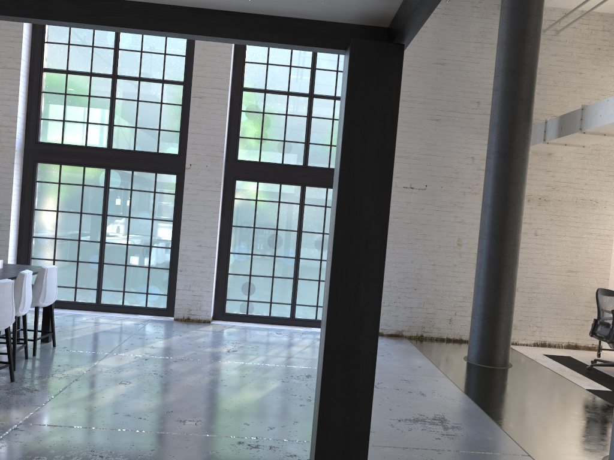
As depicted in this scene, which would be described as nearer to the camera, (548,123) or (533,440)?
(533,440)

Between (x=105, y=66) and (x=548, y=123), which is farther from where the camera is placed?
(x=105, y=66)

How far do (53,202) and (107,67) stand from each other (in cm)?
222

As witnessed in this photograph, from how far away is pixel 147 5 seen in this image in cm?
162

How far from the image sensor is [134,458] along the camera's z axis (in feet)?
11.5

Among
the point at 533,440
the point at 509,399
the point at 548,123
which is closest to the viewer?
the point at 533,440

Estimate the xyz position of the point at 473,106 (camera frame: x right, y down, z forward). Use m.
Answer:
(2.53, -2.01, 8.08)

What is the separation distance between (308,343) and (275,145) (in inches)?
122

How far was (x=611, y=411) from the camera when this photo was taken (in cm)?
538

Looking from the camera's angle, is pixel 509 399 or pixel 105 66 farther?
pixel 105 66

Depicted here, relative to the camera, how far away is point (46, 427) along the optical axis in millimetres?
3872

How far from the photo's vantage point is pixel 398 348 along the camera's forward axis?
24.3 feet

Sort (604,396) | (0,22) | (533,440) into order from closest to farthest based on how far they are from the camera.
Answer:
(533,440)
(604,396)
(0,22)

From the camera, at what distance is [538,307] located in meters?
8.25

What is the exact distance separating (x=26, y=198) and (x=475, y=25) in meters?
7.29

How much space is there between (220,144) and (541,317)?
18.4 feet

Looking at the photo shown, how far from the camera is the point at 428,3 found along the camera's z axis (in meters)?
1.27

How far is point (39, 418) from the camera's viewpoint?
13.2ft

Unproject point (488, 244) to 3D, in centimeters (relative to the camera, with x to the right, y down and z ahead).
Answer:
(233, 8, 682)

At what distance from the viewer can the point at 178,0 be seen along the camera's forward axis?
1.59 meters

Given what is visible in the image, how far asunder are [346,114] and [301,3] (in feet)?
1.13

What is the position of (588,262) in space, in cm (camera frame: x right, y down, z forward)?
(437, 37, 826)

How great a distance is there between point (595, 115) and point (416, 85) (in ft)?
8.85
